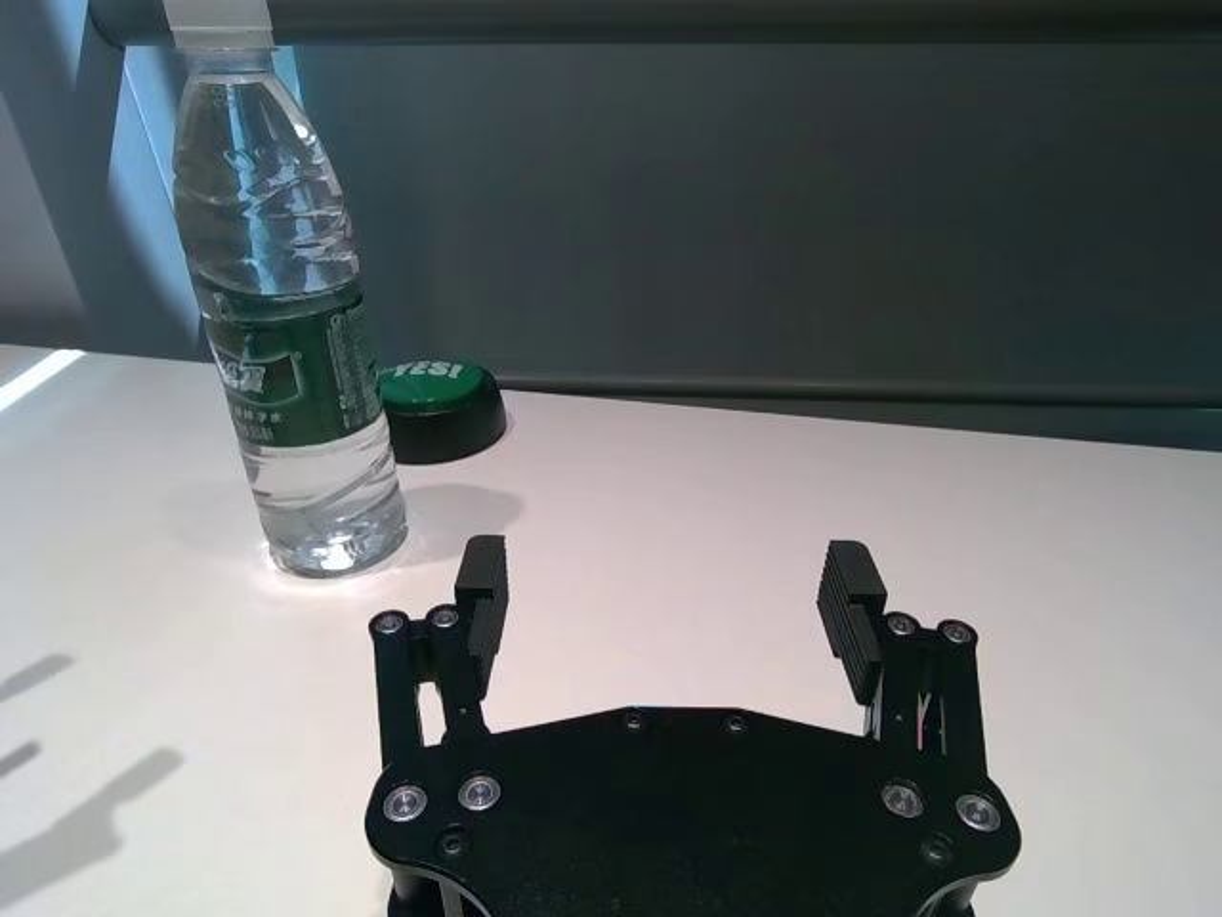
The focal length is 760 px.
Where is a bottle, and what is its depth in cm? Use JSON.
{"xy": [264, 230], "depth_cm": 25.9}
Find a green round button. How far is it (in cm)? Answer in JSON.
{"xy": [422, 386], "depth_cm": 42.7}
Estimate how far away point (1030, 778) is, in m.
0.244
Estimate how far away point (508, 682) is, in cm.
28.0
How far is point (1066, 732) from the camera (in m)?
0.260
